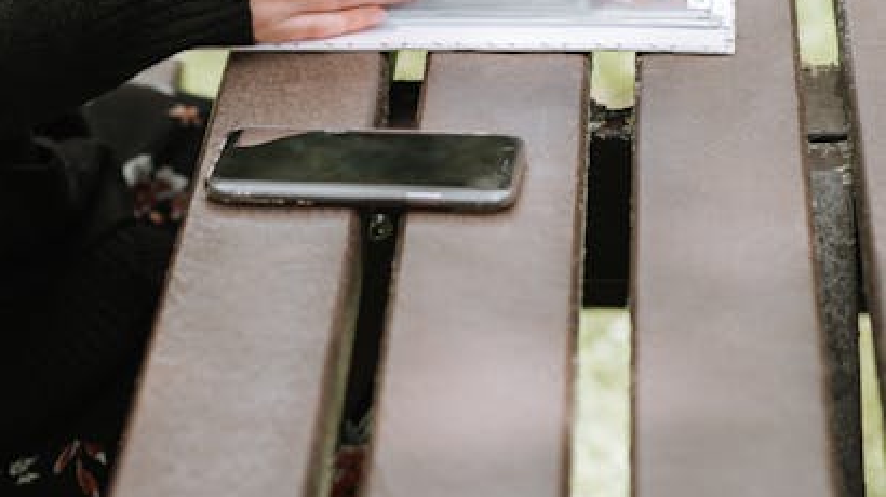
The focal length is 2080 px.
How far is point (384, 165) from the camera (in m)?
1.286
